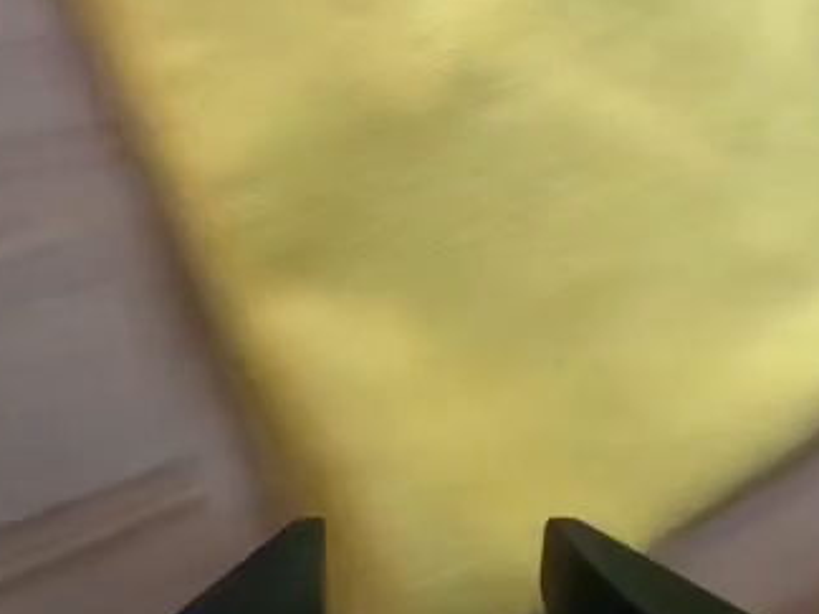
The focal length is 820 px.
image from the wrist: is it up or down to get on the yellow cloth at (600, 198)
A. down B. up
-> B
Is the yellow cloth on the left or right of the gripper as seen in the photo?
A. left B. right
-> B
fingertips to the yellow cloth, forward component along the gripper's pointing direction only?
A. 4.4 centimetres B. 8.9 centimetres C. 6.3 centimetres
-> B
